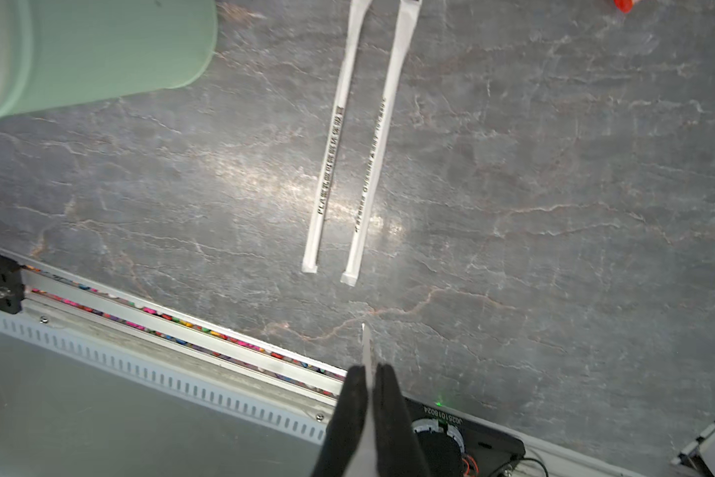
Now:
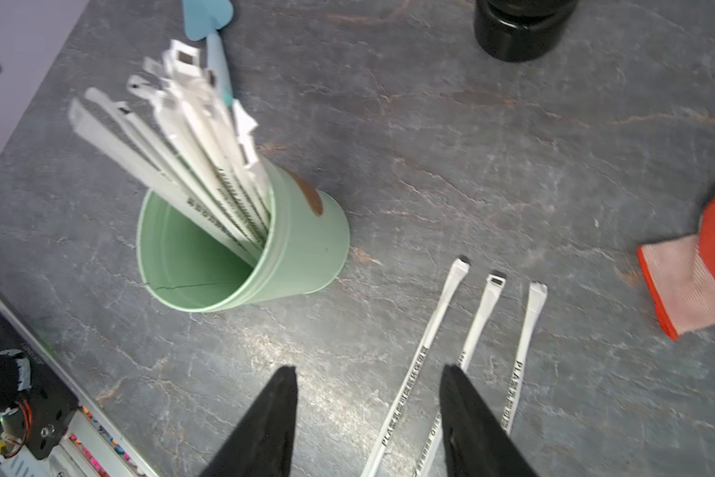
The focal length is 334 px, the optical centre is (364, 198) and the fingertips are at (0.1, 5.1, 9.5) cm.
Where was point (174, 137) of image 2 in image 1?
out of view
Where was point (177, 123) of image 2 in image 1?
out of view
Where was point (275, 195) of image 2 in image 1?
out of view
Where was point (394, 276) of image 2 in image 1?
[284, 30]
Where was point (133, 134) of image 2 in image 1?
out of view
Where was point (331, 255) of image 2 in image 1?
[183, 17]
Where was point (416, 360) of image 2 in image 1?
[333, 124]
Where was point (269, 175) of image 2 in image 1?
out of view
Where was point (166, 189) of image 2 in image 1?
out of view
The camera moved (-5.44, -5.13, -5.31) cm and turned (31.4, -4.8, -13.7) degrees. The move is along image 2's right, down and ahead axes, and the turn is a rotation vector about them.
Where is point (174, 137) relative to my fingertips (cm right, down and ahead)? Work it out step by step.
Match in image 1: out of view, so can't triangulate
Depth ~ 18.0 cm
Right of the camera ~ -10.3 cm
Down from the camera ~ -3.1 cm
Offset = (right, down, depth) - fingertips = (-10.3, -3.1, 18.0) - (0.1, 5.1, 9.5) = (-10.4, -8.2, 8.5) cm
Between the fingers? no
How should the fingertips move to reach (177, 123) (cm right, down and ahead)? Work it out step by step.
Match in image 1: out of view, so can't triangulate
Depth ~ 17.5 cm
Right of the camera ~ -9.8 cm
Down from the camera ~ -3.7 cm
Offset = (right, down, depth) - fingertips = (-9.8, -3.7, 17.5) - (0.1, 5.1, 9.5) = (-9.9, -8.8, 8.0) cm
Between the fingers? no
